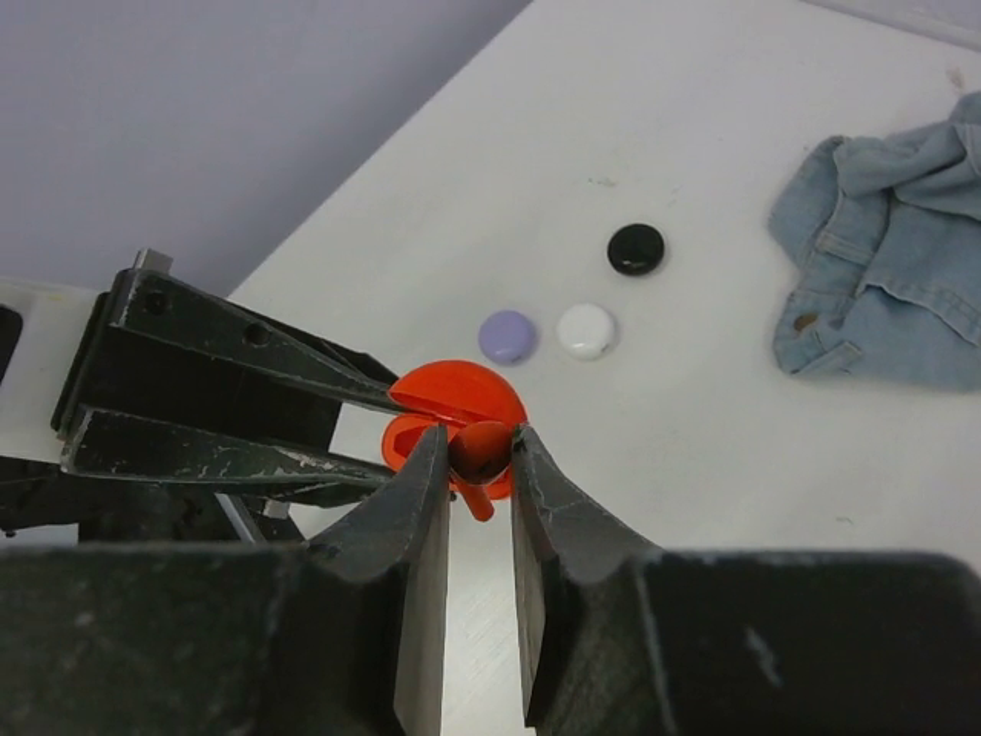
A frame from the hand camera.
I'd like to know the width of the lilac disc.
49 mm
